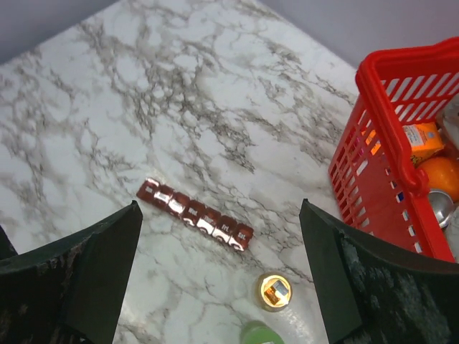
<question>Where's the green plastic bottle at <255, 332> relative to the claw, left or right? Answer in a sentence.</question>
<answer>Compared with the jaws, the green plastic bottle at <255, 332> is off to the right.</answer>
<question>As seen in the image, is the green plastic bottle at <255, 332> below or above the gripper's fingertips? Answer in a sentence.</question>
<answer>In the image, the green plastic bottle at <255, 332> is below the gripper's fingertips.</answer>
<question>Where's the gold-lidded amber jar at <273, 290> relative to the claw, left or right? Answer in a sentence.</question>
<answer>Compared with the jaws, the gold-lidded amber jar at <273, 290> is off to the right.</answer>
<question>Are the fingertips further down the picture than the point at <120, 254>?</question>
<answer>No.</answer>
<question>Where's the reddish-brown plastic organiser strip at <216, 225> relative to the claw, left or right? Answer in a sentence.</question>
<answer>Compared with the jaws, the reddish-brown plastic organiser strip at <216, 225> is off to the left.</answer>
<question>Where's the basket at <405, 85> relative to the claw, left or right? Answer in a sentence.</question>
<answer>Compared with the jaws, the basket at <405, 85> is off to the right.</answer>
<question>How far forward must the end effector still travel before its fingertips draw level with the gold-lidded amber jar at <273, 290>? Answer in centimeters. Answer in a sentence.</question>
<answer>The along-axis distance from the fingertips to the gold-lidded amber jar at <273, 290> works out to 2.8 cm.</answer>
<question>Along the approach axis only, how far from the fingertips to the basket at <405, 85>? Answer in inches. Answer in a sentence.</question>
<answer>Projected onto the approach axis, the distance from the fingertips to the basket at <405, 85> comes to 9.2 in.</answer>
